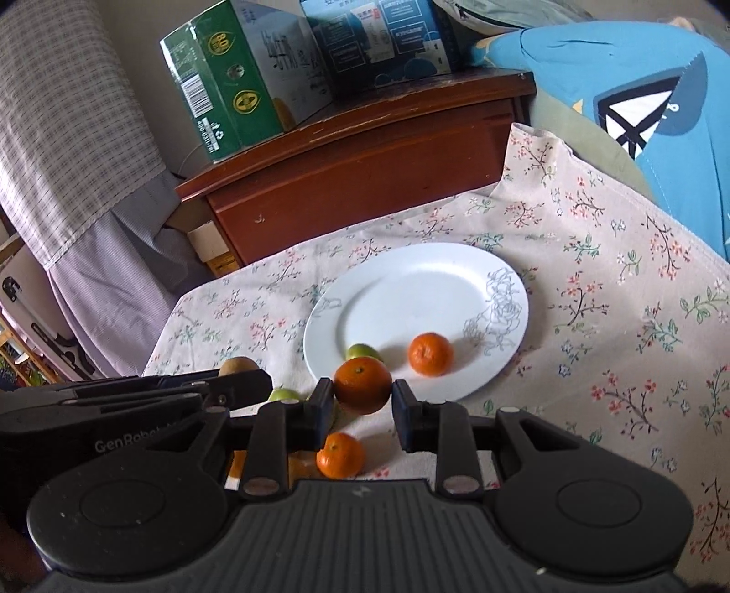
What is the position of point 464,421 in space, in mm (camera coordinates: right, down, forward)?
(28, 31, 85)

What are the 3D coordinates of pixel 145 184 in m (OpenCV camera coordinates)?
(-0.445, -0.255, 0.568)

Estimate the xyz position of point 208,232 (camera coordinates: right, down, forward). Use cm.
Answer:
(-29.1, -14.3, 59.5)

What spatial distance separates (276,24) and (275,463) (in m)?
0.54

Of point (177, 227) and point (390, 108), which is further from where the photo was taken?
point (177, 227)

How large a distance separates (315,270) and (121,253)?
0.41m

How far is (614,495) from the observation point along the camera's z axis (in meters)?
0.04

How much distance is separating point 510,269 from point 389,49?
1.499ft

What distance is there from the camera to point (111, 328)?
1.899 ft

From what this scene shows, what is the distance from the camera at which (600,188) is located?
0.775 feet

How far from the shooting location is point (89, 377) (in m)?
0.68

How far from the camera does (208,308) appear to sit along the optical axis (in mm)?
463

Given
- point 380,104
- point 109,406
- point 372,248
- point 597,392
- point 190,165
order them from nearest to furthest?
point 109,406 → point 597,392 → point 380,104 → point 372,248 → point 190,165

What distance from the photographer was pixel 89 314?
1.799 feet

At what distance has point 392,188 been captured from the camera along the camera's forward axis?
1.392ft

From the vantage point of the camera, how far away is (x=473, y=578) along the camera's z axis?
0.114ft

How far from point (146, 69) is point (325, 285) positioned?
0.77 meters

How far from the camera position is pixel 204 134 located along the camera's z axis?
1.190ft

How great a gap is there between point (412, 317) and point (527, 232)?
17.5 cm

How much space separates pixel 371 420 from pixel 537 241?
250 mm

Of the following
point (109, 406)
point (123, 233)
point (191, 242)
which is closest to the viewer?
point (109, 406)

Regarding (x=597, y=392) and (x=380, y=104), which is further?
(x=380, y=104)

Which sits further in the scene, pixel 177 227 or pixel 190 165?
pixel 190 165
